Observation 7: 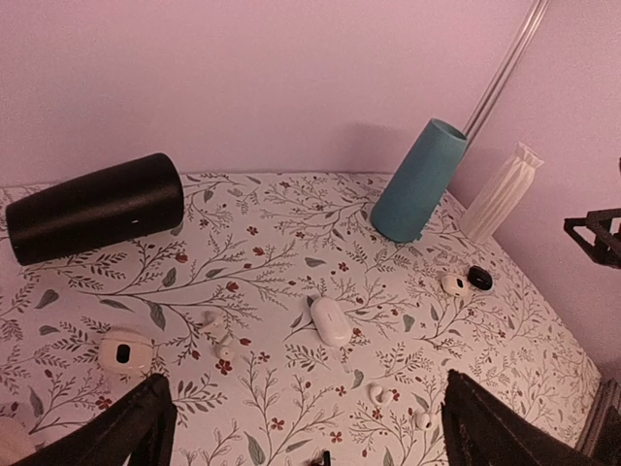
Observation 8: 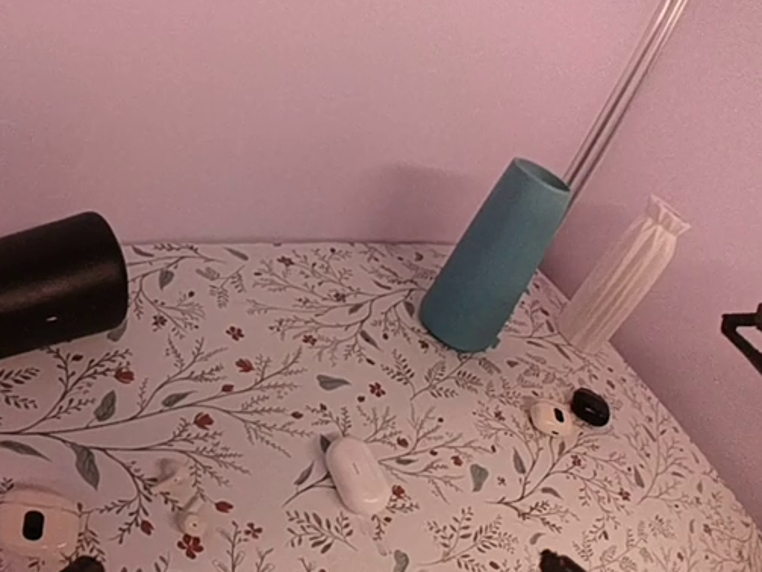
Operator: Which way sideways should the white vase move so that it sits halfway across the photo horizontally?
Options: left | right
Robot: left
